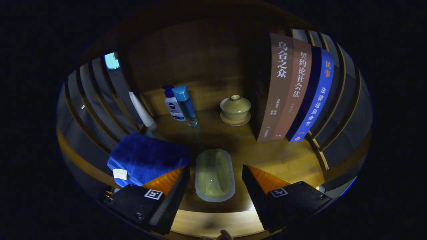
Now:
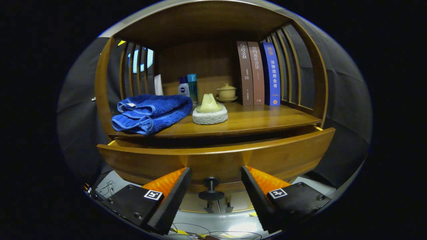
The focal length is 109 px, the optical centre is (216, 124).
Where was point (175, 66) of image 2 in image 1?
[154, 66]
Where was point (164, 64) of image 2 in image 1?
[138, 65]
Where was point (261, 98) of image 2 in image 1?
[282, 133]
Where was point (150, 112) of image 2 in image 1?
hidden
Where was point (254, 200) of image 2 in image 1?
on the gripper
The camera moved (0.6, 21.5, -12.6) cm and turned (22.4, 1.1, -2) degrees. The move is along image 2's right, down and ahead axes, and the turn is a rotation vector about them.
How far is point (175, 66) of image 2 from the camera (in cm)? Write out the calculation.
Match in image 1: (154, 66)
Lens distortion: too large to triangulate
Depth by eye ~ 42.2 cm
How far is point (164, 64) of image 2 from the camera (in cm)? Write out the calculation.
Match in image 1: (138, 65)
Lens distortion: too large to triangulate
Depth by eye ~ 41.3 cm
